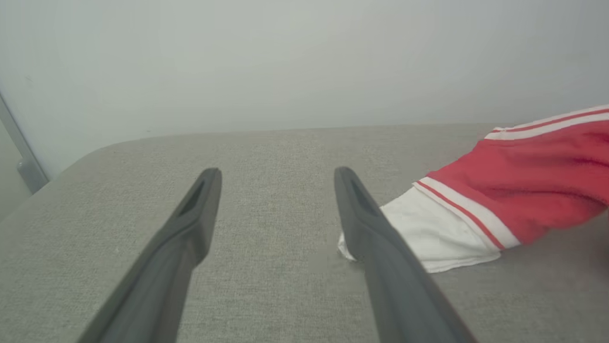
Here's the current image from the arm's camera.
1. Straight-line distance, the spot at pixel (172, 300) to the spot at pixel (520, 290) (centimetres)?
~24.2 centimetres
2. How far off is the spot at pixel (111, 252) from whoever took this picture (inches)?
~10.0 inches
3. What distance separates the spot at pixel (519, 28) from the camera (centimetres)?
~52.8 centimetres
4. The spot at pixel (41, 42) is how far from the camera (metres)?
~0.526 metres
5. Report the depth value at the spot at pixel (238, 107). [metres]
~0.609 metres
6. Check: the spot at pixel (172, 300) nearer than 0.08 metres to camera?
yes
